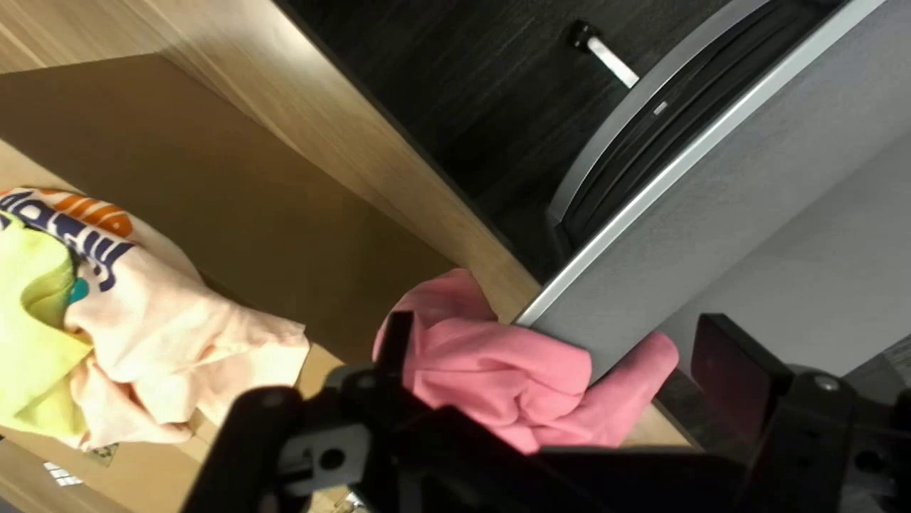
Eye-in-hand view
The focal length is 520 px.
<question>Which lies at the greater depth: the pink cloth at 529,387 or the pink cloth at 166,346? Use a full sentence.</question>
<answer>Of the pink cloth at 529,387 and the pink cloth at 166,346, the one sitting further away is the pink cloth at 166,346.</answer>
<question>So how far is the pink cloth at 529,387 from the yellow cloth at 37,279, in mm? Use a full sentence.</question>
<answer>The 3D distance between the pink cloth at 529,387 and the yellow cloth at 37,279 comes to 363 millimetres.</answer>
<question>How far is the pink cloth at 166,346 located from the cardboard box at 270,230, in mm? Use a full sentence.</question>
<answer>The 3D distance between the pink cloth at 166,346 and the cardboard box at 270,230 comes to 150 millimetres.</answer>
